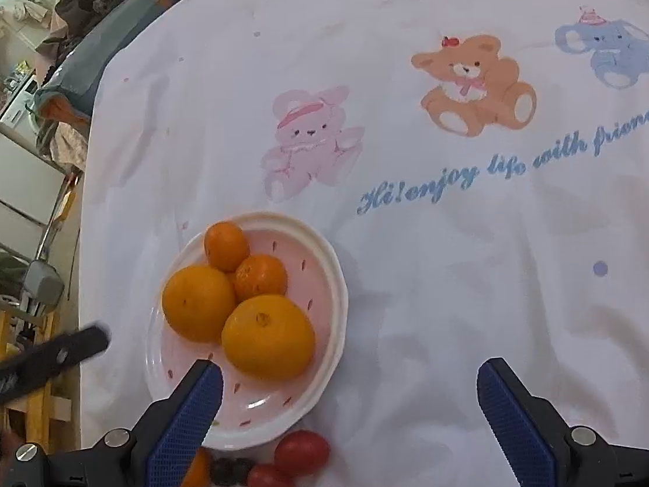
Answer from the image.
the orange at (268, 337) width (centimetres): 6.0
